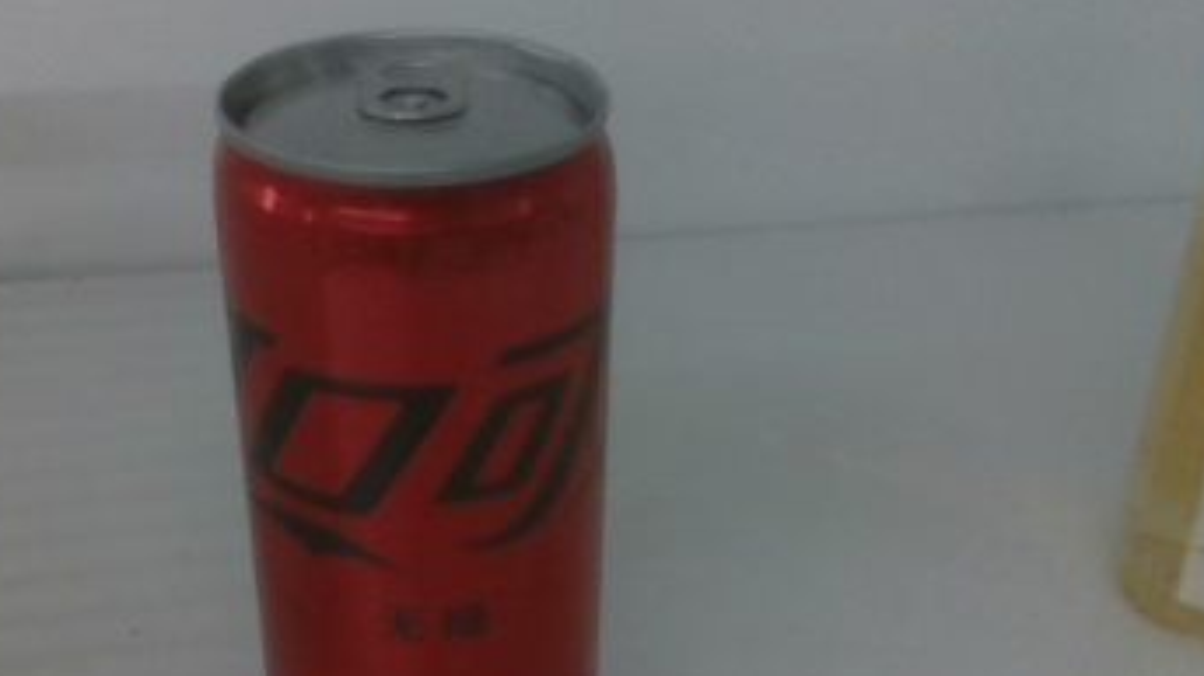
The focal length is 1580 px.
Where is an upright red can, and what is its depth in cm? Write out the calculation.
Location: (421, 478)
Opposite edges: (246, 492), (603, 492)
Size in pixels = 603 - 246 = 357 px
Physical size ~ 5.2 cm
Depth = focal length * physical size / size in pixels = 1580 * 5.2 / 357 = 23.0 cm
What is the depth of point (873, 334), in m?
0.478
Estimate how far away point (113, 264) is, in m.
0.514
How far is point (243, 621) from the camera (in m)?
0.355
